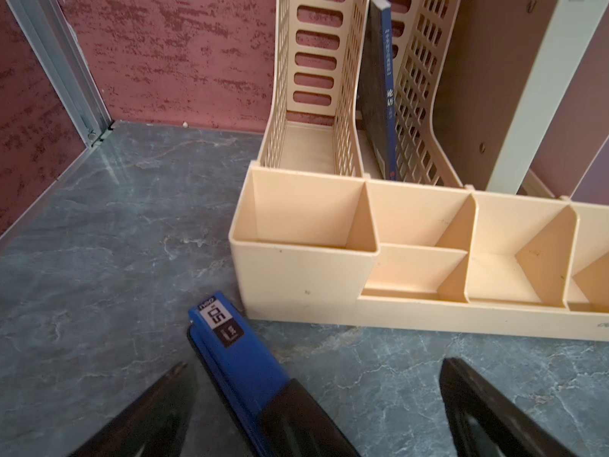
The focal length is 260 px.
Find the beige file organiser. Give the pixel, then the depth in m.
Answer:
(304, 285), 0.164 m

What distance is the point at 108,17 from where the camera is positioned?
0.33 meters

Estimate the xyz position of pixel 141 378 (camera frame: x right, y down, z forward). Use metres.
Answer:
(-0.109, 0.094, 0.178)

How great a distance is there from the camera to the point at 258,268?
15.3 centimetres

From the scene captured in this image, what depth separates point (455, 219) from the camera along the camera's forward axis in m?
0.19

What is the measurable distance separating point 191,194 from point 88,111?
0.759 ft

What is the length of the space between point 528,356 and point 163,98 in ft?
1.72

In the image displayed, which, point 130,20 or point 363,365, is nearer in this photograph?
point 363,365

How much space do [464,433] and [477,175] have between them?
18.6 cm

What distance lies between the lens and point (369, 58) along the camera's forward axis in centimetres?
25.2

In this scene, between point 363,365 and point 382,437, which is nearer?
point 382,437

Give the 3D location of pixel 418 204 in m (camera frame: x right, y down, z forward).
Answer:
(0.085, -0.017, 0.186)

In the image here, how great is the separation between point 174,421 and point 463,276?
0.19 meters

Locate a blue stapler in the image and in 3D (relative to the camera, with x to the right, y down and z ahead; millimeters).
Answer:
[233, 348], at (-40, 65, 151)

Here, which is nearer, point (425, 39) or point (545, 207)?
point (545, 207)

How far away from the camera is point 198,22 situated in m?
0.33

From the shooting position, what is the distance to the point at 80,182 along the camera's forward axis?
0.973 ft

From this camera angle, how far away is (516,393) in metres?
0.18

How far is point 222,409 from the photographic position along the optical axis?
16.8 cm
